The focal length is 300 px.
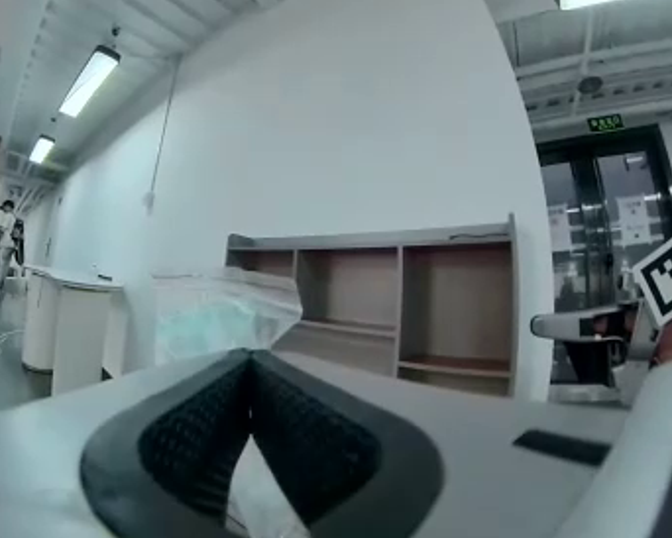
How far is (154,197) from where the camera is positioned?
1.65m

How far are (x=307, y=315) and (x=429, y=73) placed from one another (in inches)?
34.54

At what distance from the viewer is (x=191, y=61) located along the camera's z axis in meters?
1.64

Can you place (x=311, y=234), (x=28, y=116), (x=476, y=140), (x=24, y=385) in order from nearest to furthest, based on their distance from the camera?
1. (x=476, y=140)
2. (x=311, y=234)
3. (x=24, y=385)
4. (x=28, y=116)

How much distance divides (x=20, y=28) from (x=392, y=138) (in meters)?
2.71

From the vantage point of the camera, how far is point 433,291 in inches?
33.16

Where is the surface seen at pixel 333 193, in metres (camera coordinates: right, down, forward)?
(-0.004, -0.260, 1.019)

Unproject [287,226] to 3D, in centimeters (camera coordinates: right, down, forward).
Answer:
(-17.7, -15.6, 110.3)

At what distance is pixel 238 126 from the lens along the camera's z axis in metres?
1.30

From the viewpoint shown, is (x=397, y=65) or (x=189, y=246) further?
(x=189, y=246)

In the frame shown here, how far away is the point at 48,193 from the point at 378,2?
558.7 cm

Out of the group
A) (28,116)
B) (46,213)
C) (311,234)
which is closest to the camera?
(311,234)

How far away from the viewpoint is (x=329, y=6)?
106.2 cm

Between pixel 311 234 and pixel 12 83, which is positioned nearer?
pixel 311 234

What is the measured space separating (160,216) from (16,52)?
2.06m

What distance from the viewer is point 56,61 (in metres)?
1.42

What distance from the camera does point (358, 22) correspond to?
3.248 feet

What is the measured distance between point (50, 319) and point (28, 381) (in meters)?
0.48

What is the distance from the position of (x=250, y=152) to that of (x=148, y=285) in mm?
1060

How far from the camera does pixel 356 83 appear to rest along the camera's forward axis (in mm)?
990

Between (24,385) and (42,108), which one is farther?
(42,108)

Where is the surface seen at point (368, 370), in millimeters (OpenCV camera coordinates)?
(101, 298, 909)

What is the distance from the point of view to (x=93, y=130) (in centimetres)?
268.9
